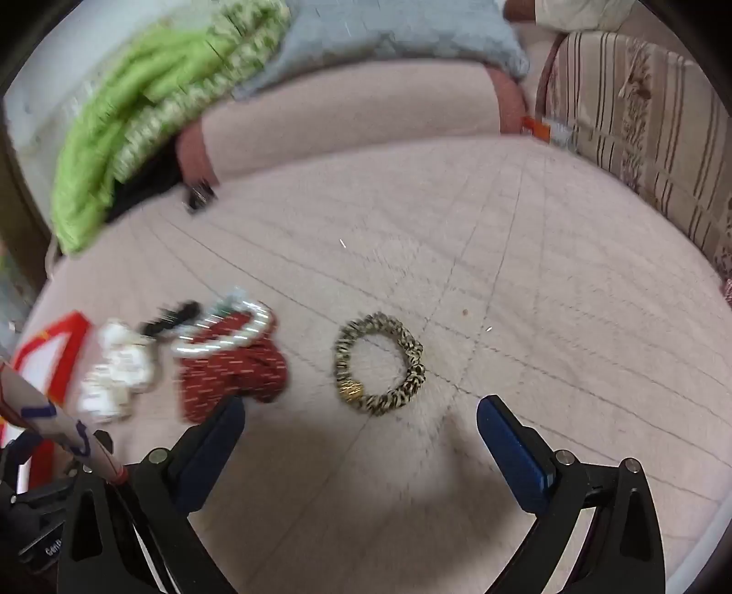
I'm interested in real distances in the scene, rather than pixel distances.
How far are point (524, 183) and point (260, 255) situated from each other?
0.341 meters

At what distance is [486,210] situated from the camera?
0.264 m

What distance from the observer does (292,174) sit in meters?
0.409

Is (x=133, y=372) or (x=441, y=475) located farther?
(x=133, y=372)

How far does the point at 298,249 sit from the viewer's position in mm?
260

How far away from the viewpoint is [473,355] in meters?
0.163

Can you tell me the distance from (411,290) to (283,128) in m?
0.456

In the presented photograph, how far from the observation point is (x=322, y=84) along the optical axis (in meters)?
0.405

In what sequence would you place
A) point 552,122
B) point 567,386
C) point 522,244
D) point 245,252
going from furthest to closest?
1. point 552,122
2. point 245,252
3. point 522,244
4. point 567,386

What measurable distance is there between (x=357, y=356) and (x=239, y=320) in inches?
3.19

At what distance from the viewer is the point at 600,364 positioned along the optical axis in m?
0.137

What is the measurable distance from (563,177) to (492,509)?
1.476ft

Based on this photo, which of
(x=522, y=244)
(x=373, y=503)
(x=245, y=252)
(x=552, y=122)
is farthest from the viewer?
(x=552, y=122)

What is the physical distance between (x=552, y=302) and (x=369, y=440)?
0.164 meters

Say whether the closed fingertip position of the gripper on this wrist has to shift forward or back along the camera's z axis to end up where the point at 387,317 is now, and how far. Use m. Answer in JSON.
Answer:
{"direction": "forward", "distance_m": 0.056}

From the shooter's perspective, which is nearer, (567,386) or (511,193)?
(567,386)

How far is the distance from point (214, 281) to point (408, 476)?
240mm

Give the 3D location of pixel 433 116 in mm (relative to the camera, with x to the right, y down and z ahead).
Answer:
(145, -403, 448)

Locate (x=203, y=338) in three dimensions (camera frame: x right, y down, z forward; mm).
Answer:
(-106, 15, 167)

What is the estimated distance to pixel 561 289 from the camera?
183 mm

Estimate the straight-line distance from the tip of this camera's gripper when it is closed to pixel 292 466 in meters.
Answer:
0.058

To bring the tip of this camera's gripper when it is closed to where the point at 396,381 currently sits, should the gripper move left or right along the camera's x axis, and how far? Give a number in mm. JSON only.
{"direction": "right", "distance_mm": 19}

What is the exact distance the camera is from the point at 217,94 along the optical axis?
385 millimetres

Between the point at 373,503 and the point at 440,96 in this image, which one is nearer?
the point at 373,503

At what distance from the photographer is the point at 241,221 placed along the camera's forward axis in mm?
323

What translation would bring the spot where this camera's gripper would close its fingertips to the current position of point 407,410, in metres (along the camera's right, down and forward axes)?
(0.024, 0.015, 0.018)

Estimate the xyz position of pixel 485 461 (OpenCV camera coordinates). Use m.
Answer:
(0.063, 0.074, 0.120)
